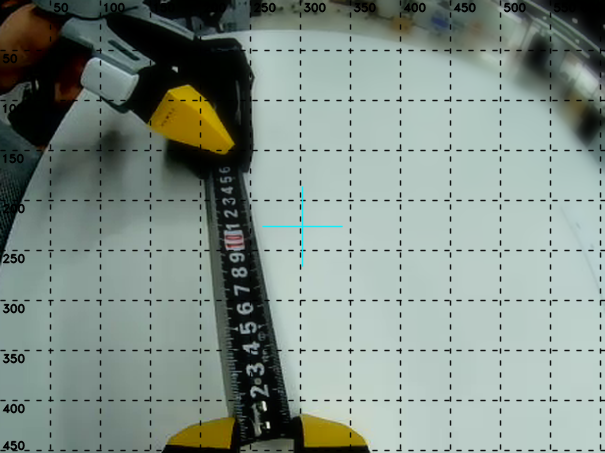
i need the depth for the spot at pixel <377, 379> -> 128 mm
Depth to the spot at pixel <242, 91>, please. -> 183 mm
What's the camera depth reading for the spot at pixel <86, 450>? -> 83 mm
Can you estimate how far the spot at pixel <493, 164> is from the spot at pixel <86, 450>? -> 390 mm
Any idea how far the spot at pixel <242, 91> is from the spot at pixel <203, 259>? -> 118 mm
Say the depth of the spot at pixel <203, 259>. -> 155 mm
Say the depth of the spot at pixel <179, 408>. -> 109 mm
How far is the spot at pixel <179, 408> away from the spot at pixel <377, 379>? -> 99 mm
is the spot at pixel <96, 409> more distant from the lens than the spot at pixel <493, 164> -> no
